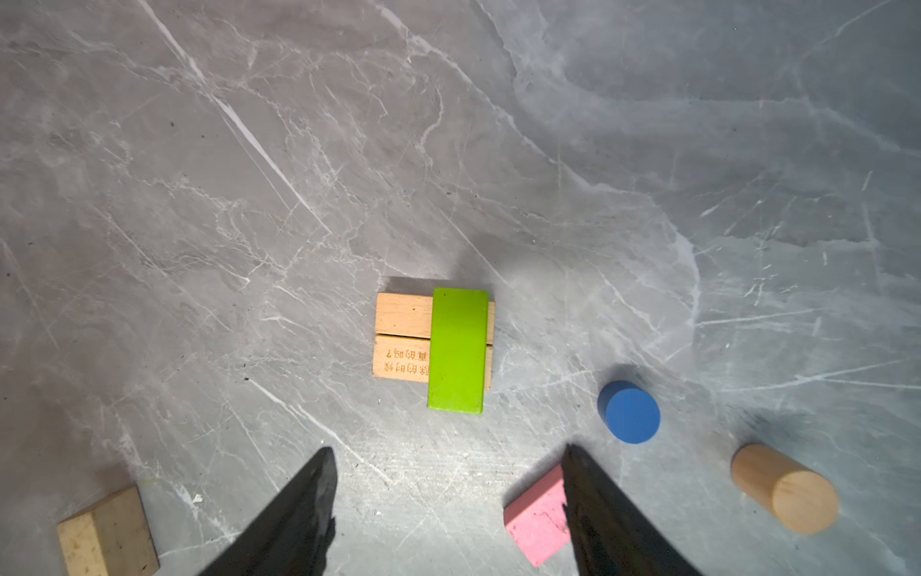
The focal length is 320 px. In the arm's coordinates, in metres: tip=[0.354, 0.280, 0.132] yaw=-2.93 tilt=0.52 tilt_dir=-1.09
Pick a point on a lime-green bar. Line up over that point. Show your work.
Lime-green bar: pixel (457, 349)
Spot straight below the gripper: (468, 387)
Offset right in the image ≈ -0.005 m
Offset up in the image ≈ 0.018 m
Image right, in the arm's axes = (cos(yaw), sin(yaw)) = (cos(-2.93), sin(-2.93)) = (-0.978, -0.210)
Image up, in the arm's axes = (-sin(yaw), cos(yaw)) = (0.210, -0.978)
Move = offset right * image right + offset up * image up = -0.005 * (-0.978, -0.210) + 0.018 * (0.210, -0.978) = (0.009, -0.017) m
Goal = tip + move = (0.354, 0.280) + (0.009, -0.017) = (0.363, 0.263) m
Distance to move = sqrt(0.009^2 + (-0.017)^2) = 0.019 m
Lined up already (within 0.02 m)? 0.019 < 0.02, so yes
